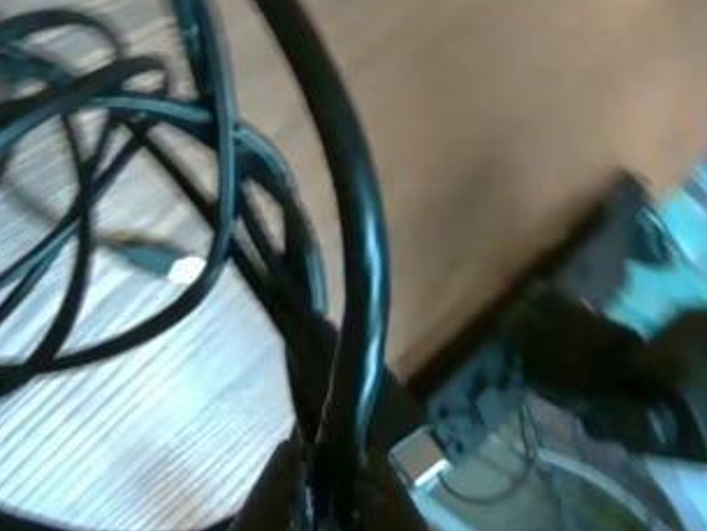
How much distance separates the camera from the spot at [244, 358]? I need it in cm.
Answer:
roughly 41.3 centimetres
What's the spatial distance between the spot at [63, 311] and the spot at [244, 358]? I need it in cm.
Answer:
roughly 11.5 centimetres
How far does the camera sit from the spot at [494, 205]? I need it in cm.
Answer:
roughly 49.8 centimetres
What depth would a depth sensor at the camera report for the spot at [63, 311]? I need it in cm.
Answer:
roughly 32.3 centimetres
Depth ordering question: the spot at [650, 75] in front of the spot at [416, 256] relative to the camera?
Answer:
no
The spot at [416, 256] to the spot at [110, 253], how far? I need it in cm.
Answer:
roughly 19.3 centimetres
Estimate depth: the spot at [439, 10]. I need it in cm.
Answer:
roughly 41.8 centimetres
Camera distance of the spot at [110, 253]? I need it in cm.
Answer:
roughly 34.7 centimetres
